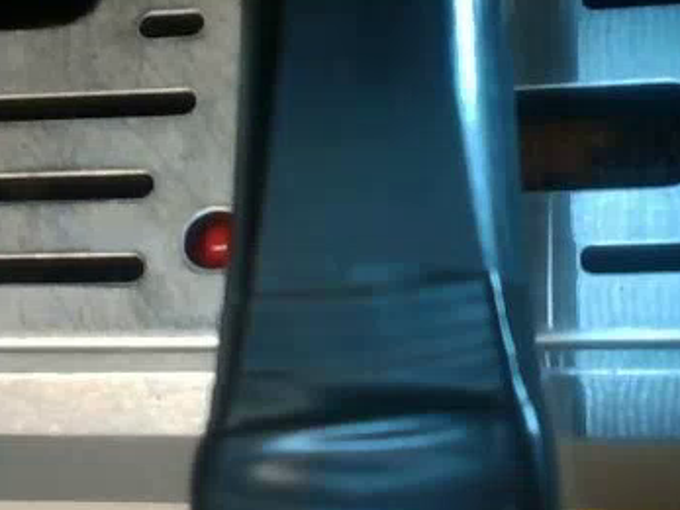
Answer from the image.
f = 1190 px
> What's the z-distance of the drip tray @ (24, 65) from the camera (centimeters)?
23 centimeters
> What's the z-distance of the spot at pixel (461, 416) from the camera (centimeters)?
8 centimeters
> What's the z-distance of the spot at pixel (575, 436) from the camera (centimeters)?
18 centimeters
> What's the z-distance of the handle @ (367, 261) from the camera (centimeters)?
9 centimeters
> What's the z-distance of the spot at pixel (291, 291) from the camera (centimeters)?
9 centimeters
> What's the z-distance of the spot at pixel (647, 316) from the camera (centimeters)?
18 centimeters
